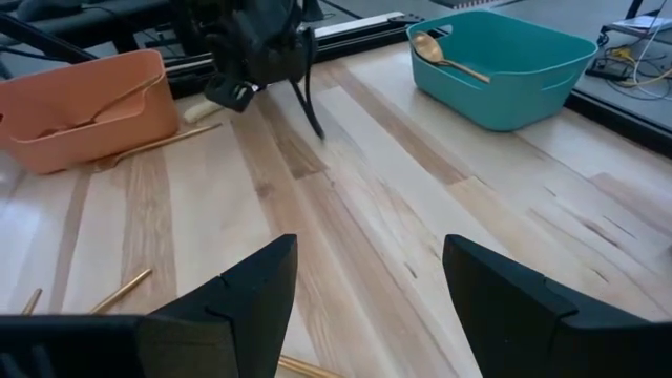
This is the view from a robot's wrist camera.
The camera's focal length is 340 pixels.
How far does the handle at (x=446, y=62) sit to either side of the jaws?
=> Roughly 13.4 centimeters right.
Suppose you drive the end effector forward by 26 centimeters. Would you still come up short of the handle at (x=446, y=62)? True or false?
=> True
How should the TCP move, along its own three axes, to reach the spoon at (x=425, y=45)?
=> Move the gripper 10.4 centimeters right, 7.7 centimeters up and 41.6 centimeters forward.
